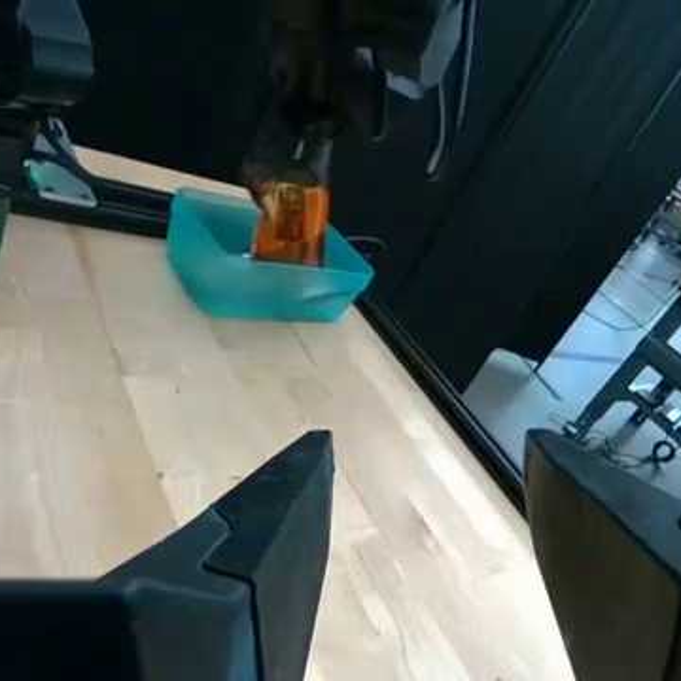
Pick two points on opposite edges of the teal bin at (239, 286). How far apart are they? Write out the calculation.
True size ≈ 19.7 cm
Edge pixels: (167, 245), (367, 285)
Apparent size = √((367 - 167)² + (285 - 245)²) = 204 px
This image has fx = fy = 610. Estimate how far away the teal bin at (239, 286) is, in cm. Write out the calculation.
Distance from the camera = focal length × true size / apparent size = 610 × 19.7 / 204 = 58.9 cm
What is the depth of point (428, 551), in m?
0.437
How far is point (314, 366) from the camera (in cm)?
56.3
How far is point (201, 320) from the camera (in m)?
0.536
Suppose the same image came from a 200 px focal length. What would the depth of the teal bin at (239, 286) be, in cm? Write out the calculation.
Distance from the camera = focal length × true size / apparent size = 200 × 19.7 / 204 = 19.3 cm
